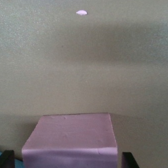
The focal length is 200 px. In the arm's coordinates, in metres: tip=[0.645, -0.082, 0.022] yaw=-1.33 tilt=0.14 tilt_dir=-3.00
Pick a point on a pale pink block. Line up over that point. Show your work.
Pale pink block: at (69, 163)
Going straight down, the gripper lands at: (68, 162)
Offset right in the image ≈ 0.004 m
Offset up in the image ≈ 0.022 m
Image right, in the arm's axes = (cos(yaw), sin(yaw)) = (cos(-1.33), sin(-1.33)) = (0.238, -0.971)
Image up, in the arm's axes = (-sin(yaw), cos(yaw)) = (0.971, 0.238)
Move = offset right × image right + offset up × image up = 0.004 × (0.238, -0.971) + 0.022 × (0.971, 0.238) = (0.022, 0.001) m
New position = tip + move = (0.645, -0.082) + (0.022, 0.001) = (0.667, -0.081) m
Length of the move = √(0.022² + 0.001²) = 0.022 m
Already lined up (within 0.02 m)? 0.022 ≥ 0.02, so no
